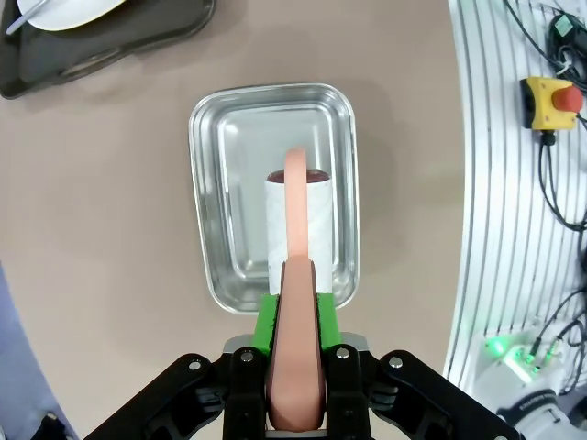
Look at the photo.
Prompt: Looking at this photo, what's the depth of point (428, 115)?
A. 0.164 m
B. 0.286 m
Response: B. 0.286 m

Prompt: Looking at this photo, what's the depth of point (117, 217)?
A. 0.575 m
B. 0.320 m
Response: B. 0.320 m

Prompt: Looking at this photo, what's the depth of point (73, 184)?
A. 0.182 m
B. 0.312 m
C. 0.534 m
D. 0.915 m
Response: B. 0.312 m

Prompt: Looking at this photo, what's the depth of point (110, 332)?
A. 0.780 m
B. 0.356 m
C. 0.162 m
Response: B. 0.356 m

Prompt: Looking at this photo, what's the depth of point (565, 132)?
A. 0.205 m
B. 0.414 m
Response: B. 0.414 m

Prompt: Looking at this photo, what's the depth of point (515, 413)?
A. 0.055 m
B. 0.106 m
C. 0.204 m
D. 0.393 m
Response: D. 0.393 m

